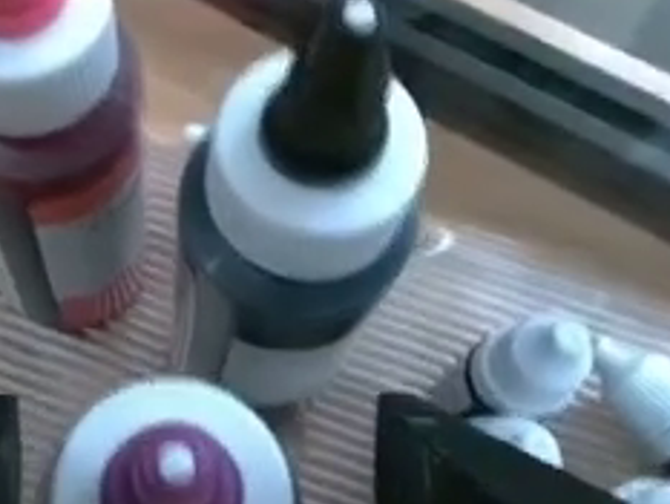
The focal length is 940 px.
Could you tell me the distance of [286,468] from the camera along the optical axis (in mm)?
103

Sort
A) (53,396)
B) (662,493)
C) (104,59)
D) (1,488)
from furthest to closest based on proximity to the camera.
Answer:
(53,396) → (662,493) → (104,59) → (1,488)

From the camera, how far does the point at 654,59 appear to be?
261mm

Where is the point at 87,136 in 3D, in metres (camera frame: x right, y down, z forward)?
(-0.036, -0.017, 0.132)

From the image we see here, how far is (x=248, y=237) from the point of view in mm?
122

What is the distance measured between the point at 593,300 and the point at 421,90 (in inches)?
2.49

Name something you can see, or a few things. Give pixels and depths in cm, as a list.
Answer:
- red-topped bottle (18, 93): 11.8 cm

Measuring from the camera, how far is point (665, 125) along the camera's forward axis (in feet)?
0.782

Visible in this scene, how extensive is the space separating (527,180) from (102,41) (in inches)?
5.46

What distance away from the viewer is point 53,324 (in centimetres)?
19.7

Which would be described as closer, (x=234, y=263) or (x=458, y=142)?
(x=234, y=263)

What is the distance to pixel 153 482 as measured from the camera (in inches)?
3.64

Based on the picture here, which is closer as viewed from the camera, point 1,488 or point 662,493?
point 1,488

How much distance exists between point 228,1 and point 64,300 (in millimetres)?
100

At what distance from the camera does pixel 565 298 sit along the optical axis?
0.228 m

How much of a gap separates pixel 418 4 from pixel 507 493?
0.573ft

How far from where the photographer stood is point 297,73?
10.8 cm

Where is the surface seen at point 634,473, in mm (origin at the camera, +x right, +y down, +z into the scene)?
(60, 47, 213)
